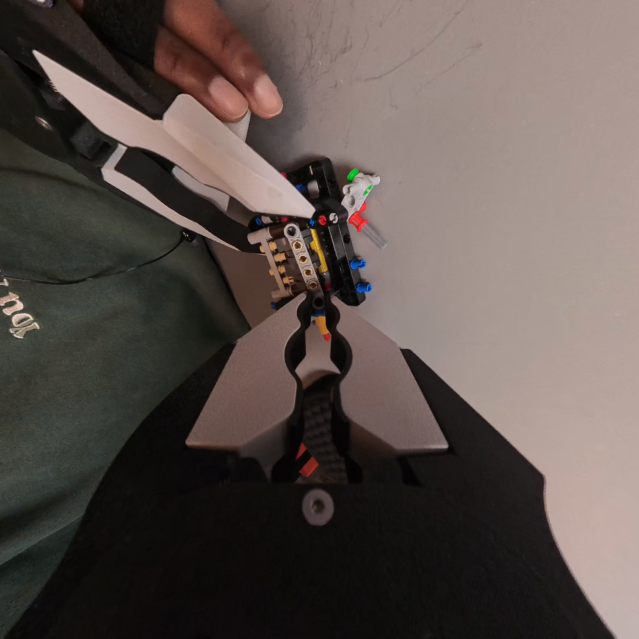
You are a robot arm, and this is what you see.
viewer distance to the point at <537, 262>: 10.9 cm
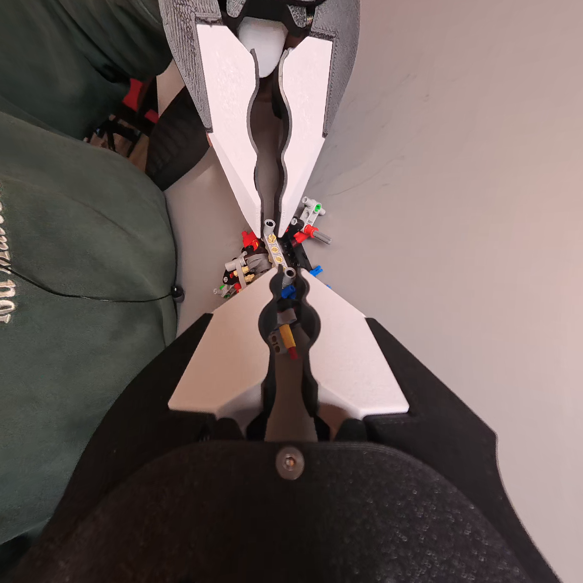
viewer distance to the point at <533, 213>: 11.3 cm
